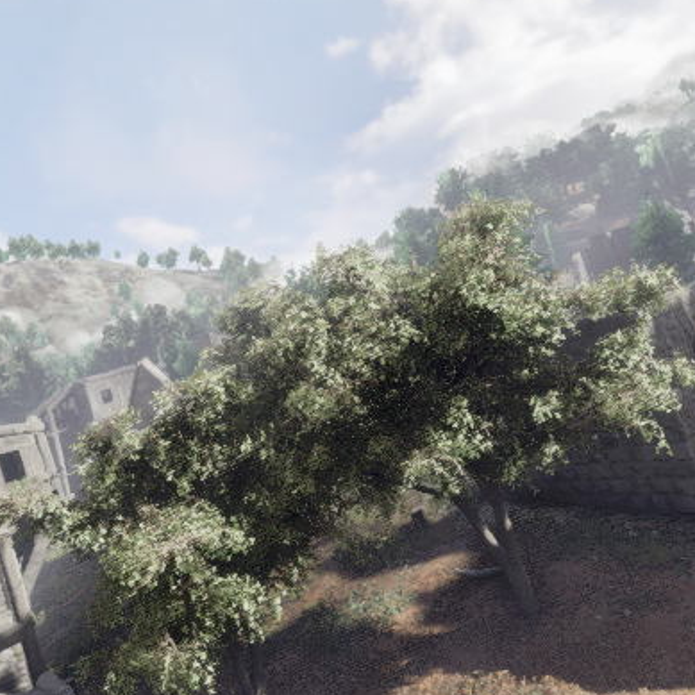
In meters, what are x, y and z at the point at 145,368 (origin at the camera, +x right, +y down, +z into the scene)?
(-10.37, 1.10, 27.85)

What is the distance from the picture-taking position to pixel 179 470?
10.6 m

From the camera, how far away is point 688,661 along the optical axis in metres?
10.4

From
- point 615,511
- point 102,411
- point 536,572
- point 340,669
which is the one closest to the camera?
point 340,669

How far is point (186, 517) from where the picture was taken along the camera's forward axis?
9.03 meters

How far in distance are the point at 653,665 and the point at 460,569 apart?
5.43m

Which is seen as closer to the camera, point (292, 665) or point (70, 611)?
point (292, 665)

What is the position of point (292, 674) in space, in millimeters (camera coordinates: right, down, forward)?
(-1469, 7884, 14178)

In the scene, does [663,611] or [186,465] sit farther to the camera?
[663,611]

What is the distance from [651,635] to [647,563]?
7.48ft

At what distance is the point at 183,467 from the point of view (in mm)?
10574

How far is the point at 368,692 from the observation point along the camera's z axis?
1213 centimetres

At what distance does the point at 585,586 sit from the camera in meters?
13.0

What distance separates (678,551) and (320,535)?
8.14 meters

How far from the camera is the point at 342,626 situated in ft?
49.8

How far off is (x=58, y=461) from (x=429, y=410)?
110 ft

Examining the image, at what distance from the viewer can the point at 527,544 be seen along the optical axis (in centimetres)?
1510

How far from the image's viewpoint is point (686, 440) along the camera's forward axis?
49.6ft

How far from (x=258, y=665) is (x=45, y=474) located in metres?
10.9

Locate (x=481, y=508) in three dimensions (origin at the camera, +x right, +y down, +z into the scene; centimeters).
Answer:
(392, 493, 1871)

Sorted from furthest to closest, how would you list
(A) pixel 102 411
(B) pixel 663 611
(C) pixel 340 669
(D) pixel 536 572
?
(A) pixel 102 411
(D) pixel 536 572
(C) pixel 340 669
(B) pixel 663 611

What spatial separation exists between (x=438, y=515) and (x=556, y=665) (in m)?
8.97

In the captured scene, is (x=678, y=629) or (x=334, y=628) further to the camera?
(x=334, y=628)
